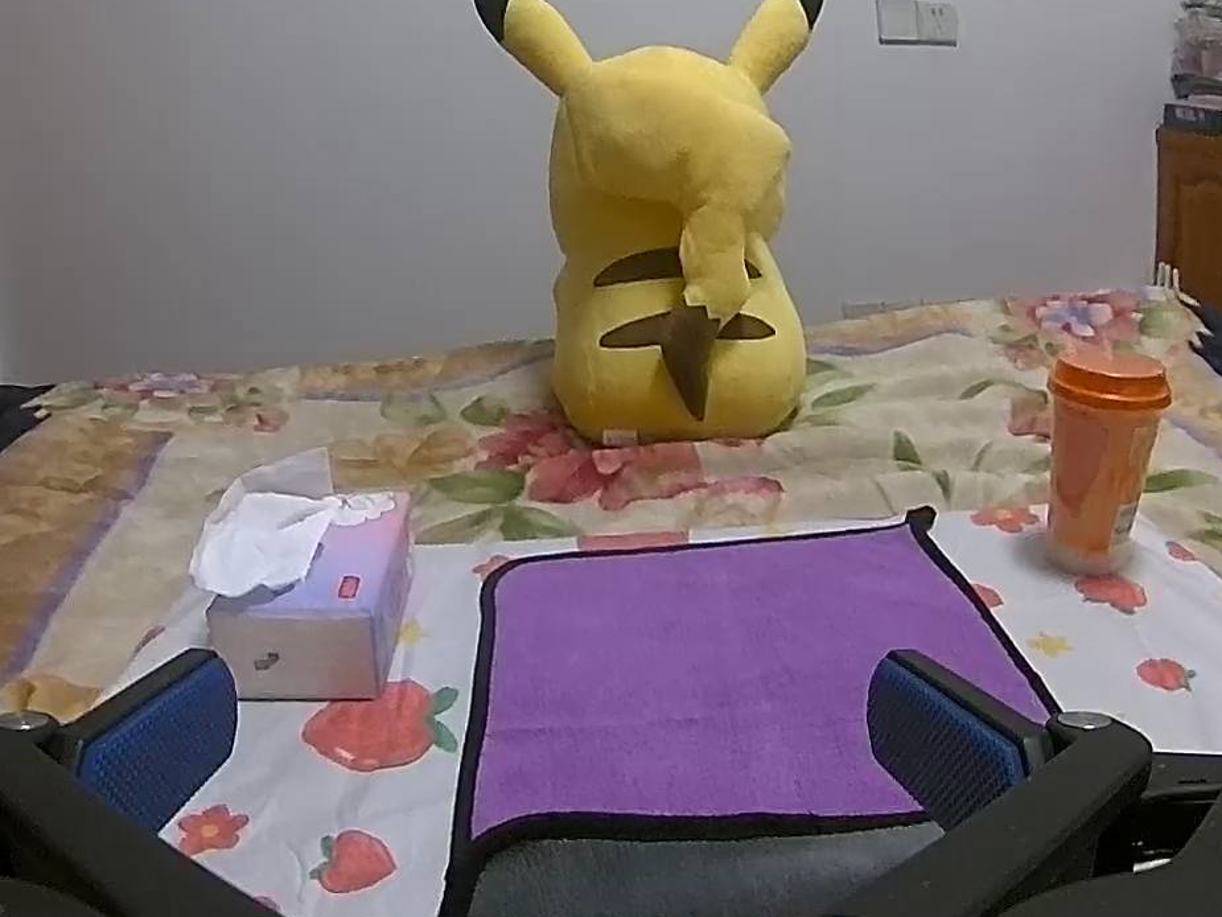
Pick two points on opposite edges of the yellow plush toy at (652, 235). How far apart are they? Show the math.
Actual size: about 35.4 cm
Edges: (650, 46), (656, 440)
Apparent size = sqrt((656 - 650)^2 + (440 - 46)^2) = 394 px
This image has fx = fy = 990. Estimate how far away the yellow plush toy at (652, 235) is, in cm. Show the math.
Distance = focal length * actual size / apparent size = 990 * 35.4 / 394 = 88.9 cm
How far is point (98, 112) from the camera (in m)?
1.71
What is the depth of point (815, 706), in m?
0.46
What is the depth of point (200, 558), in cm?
49.5
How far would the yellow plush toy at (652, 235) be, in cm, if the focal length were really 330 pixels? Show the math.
Distance = focal length * actual size / apparent size = 330 * 35.4 / 394 = 29.6 cm
